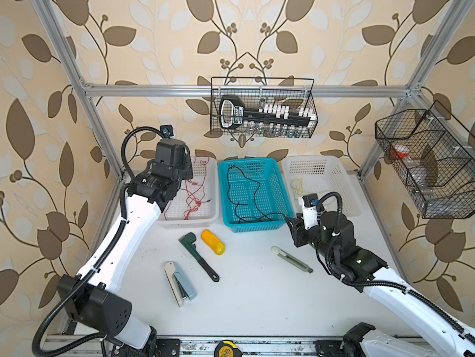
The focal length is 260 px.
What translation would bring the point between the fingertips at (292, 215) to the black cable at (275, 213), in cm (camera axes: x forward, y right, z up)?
28.4, 0.5, -1.0
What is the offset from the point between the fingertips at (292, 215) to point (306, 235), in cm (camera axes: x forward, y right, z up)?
-10.6, 1.0, -4.4
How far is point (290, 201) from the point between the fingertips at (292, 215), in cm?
22.5
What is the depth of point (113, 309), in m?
0.43
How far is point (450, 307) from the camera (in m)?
0.78
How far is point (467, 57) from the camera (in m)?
0.73
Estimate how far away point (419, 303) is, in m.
0.47
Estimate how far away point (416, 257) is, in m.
0.92
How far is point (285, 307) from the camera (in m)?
0.84
